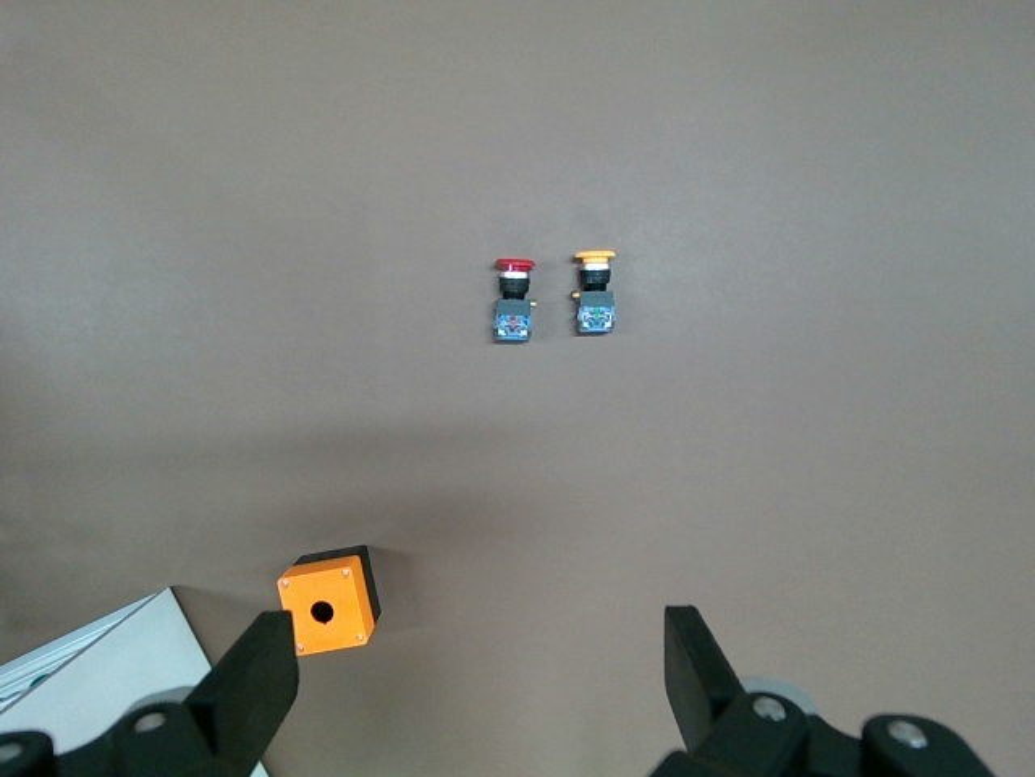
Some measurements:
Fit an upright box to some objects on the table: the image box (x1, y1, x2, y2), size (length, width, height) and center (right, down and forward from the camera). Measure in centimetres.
small blue toy figure: [571, 249, 616, 335]; [7.6, 3.4, 3.1]; [7.2, -9.0, 60.0] cm
small blue toy figure: [493, 257, 537, 343]; [7.6, 3.6, 2.8]; [-0.3, -8.3, 60.3] cm

